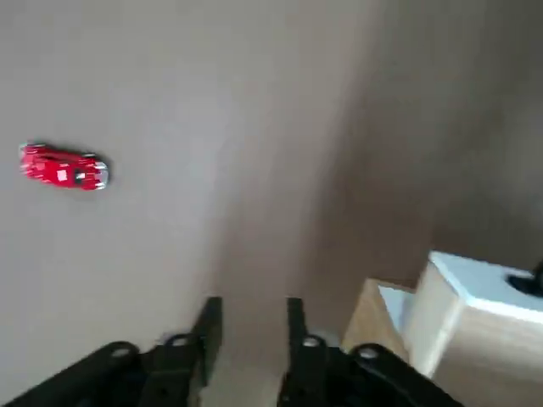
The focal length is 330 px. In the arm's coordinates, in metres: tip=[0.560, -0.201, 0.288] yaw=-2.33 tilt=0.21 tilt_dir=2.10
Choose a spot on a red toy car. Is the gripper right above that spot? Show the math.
Red toy car: at (46, 164)
Spot straight below the gripper: (283, 175)
Gap right in the image ~ -0.300 m
Gap up in the image ~ 0.018 m
Image right, in the arm's axes = (cos(yaw), sin(yaw)) = (cos(-2.33), sin(-2.33)) = (-0.688, -0.725)
Image up, in the arm's axes = (-sin(yaw), cos(yaw)) = (0.725, -0.688)
Move = gap right * image right + gap up * image up = -0.300 * (-0.688, -0.725) + 0.018 * (0.725, -0.688) = (0.219, 0.205) m
New position = tip + move = (0.560, -0.201) + (0.219, 0.205) = (0.779, 0.004) m
Distance to move = sqrt(0.219**2 + 0.205**2) = 0.300 m
Lined up (within 0.02 m)? 0.300 >= 0.02, so no
